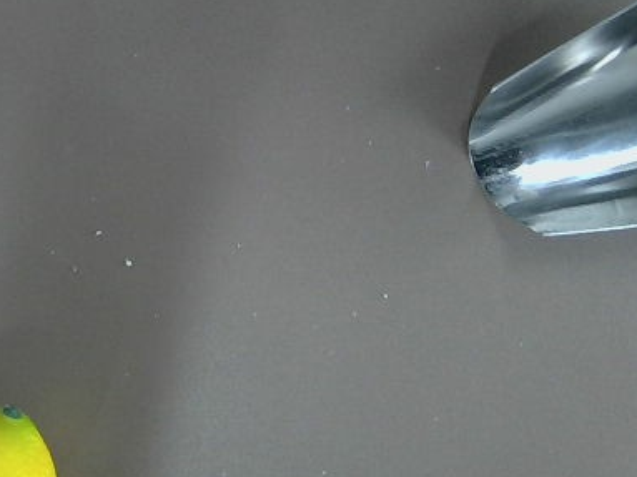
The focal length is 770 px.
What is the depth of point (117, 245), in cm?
35.3
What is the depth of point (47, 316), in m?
0.36
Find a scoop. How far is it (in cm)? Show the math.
Location: (629, 122)
Edge pixels: (609, 17), (636, 226)
Size in the image = √((636 − 609)² + (226 − 17)²) = 211 px
Actual size ≈ 8.7 cm
Depth = focal length × actual size / size in the image = 770 × 8.7 / 211 = 31.7 cm
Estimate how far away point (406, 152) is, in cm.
34.5
